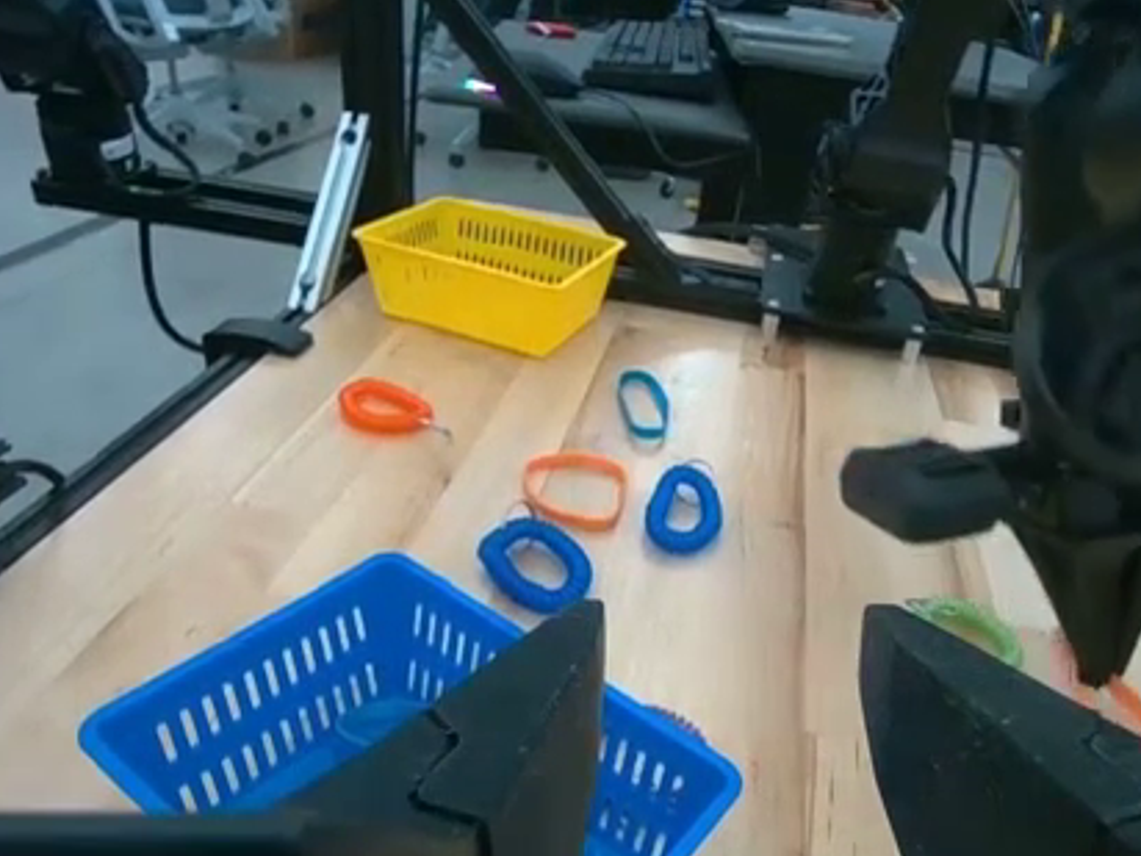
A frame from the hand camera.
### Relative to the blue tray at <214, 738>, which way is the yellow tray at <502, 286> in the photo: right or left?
right

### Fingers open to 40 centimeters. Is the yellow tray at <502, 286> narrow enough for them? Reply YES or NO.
YES

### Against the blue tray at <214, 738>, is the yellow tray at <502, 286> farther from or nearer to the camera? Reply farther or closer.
farther

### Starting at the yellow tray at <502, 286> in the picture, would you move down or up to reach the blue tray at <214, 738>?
down

